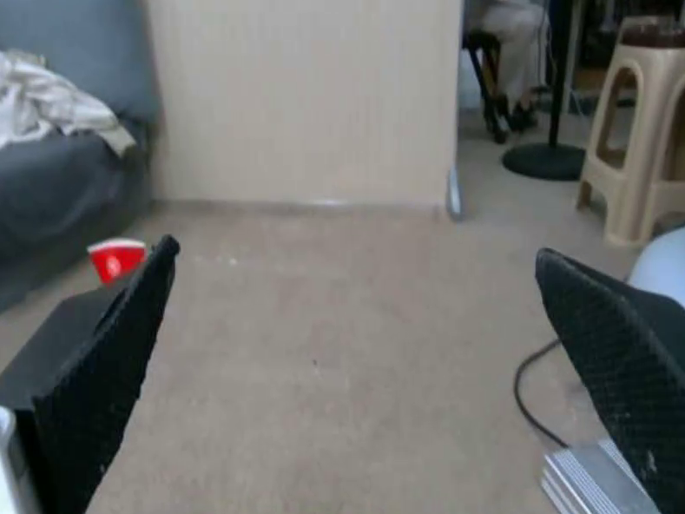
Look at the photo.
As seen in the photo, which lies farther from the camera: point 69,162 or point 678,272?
Point 69,162.
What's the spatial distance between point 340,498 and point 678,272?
52.9 cm.
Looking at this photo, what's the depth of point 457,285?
108.1 cm.
